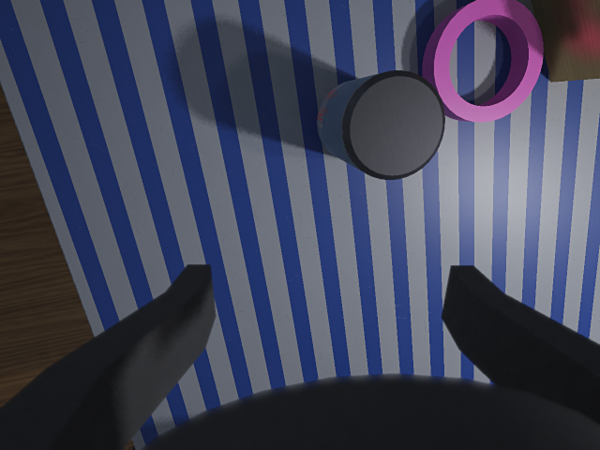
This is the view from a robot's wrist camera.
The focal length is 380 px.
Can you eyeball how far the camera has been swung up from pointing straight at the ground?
approximately 19°
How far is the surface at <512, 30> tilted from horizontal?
approximately 90°
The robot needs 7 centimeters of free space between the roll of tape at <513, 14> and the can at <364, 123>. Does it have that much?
no
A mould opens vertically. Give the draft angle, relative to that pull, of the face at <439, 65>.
approximately 88°
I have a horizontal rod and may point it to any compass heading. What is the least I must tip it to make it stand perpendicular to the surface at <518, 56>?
approximately 0°
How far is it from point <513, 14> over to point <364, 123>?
approximately 20 centimeters
